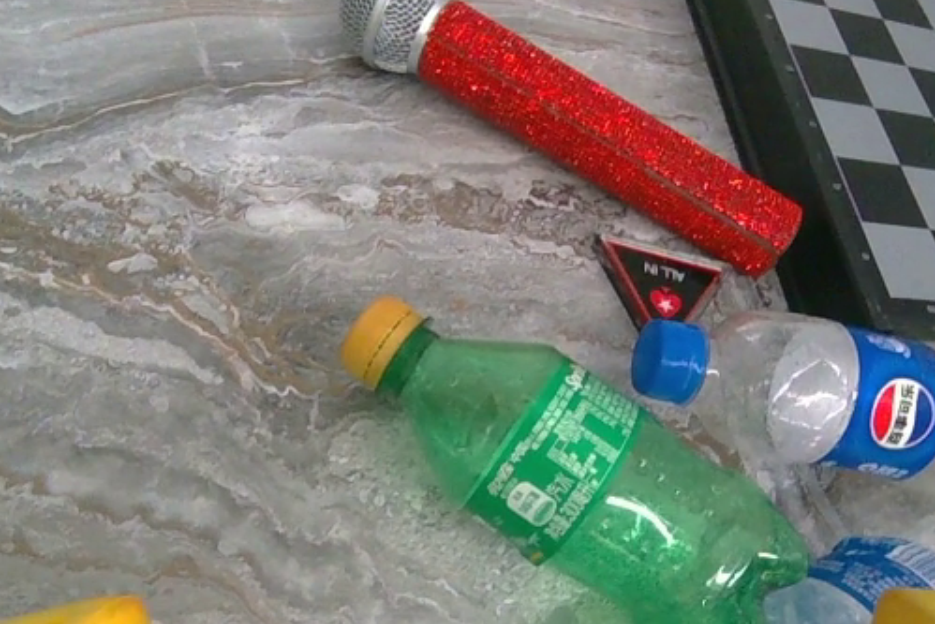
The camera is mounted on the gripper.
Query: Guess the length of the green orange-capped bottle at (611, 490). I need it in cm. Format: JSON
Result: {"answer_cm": 15.1}
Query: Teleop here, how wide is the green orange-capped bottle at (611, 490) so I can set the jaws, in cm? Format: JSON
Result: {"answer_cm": 5.7}
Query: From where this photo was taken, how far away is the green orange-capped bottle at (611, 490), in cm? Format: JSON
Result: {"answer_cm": 21.6}
